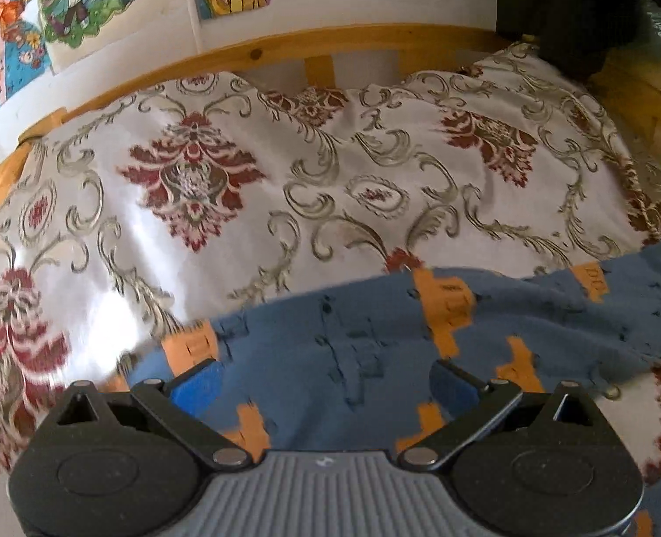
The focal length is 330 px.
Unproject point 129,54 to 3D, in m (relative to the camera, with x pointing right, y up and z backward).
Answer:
(-0.370, 0.404, -0.420)

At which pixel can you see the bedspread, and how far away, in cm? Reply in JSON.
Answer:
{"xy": [217, 224], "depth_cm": 31.6}

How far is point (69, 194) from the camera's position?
0.857 feet

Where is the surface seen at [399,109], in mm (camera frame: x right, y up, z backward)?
(98, 227, -417)

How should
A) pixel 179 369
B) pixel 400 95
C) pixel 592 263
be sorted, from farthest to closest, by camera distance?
pixel 400 95, pixel 592 263, pixel 179 369

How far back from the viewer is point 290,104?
44.9 cm

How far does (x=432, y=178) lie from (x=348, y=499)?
356 millimetres

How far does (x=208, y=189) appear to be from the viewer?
32.8cm

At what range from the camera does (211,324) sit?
237 millimetres

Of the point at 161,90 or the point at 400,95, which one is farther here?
the point at 400,95

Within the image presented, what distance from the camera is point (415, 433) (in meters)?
0.200

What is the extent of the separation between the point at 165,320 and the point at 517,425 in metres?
0.269

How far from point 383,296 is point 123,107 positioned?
41.4cm

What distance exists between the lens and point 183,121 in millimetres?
354

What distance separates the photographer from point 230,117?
1.255 feet

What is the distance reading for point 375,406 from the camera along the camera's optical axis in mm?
216

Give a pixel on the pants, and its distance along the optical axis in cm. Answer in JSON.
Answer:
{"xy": [365, 329], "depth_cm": 25.5}

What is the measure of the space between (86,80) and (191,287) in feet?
1.732

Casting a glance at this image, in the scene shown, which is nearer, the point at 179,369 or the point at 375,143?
the point at 179,369
